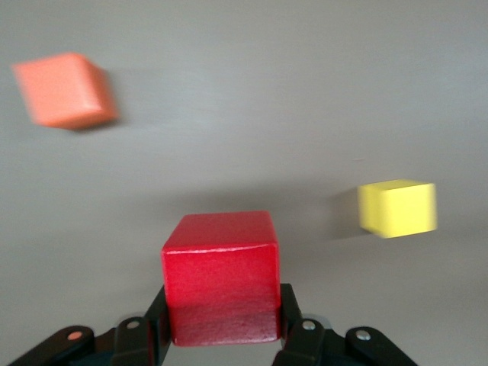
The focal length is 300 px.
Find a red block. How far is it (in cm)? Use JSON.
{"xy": [219, 257], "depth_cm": 12.4}
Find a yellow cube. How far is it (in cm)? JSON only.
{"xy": [395, 207], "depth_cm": 27.9}
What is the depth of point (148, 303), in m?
0.315
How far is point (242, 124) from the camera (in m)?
0.302
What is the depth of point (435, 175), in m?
0.333
